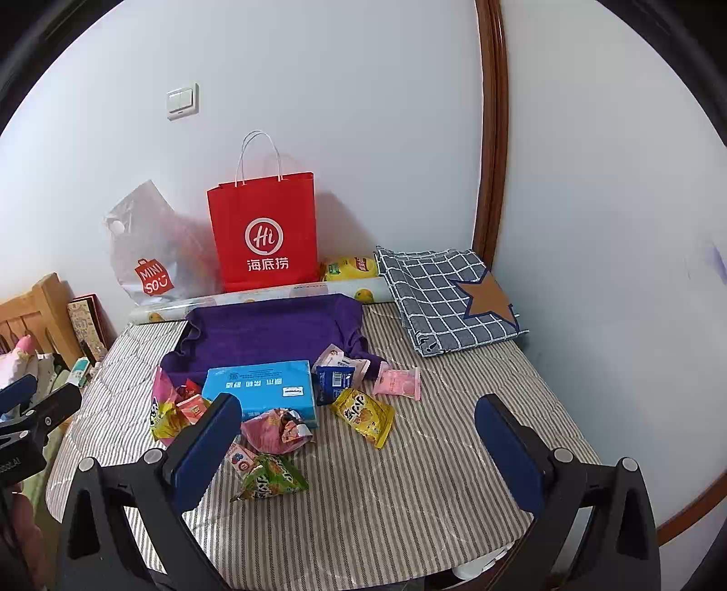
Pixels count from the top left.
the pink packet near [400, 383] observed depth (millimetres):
408
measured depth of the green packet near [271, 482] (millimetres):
254
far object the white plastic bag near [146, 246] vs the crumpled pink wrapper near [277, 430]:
white plastic bag
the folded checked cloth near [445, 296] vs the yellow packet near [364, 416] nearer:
yellow packet
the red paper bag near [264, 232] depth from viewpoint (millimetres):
550
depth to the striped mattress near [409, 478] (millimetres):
297
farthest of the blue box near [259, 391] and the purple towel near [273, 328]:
purple towel
